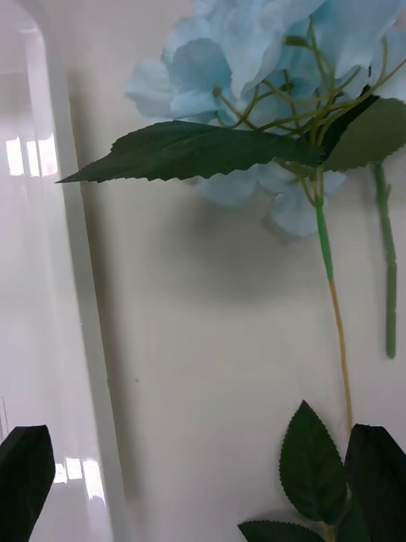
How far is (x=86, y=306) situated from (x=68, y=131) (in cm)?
10.8

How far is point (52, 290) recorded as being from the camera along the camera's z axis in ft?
0.731

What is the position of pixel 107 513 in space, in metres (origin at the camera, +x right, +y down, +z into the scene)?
(-0.052, 0.135, 0.183)

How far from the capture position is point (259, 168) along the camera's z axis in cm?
22.1

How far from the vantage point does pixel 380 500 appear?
0.085 m

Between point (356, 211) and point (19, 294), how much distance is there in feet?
0.780

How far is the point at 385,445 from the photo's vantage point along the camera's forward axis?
89 mm

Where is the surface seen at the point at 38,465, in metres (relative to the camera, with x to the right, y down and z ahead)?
(-0.046, 0.055, 0.093)

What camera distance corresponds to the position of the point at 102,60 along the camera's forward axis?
0.229 m

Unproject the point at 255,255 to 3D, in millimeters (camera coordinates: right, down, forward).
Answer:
(37, -11, 228)

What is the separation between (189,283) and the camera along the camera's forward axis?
22.7 cm

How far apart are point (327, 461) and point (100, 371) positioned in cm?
16.3

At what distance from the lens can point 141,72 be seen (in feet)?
0.733

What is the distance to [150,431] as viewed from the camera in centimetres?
22.6

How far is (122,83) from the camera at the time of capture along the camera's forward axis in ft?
0.751

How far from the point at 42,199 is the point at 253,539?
272 mm

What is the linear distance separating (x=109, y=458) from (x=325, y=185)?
0.223 metres

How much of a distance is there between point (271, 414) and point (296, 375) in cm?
3.2
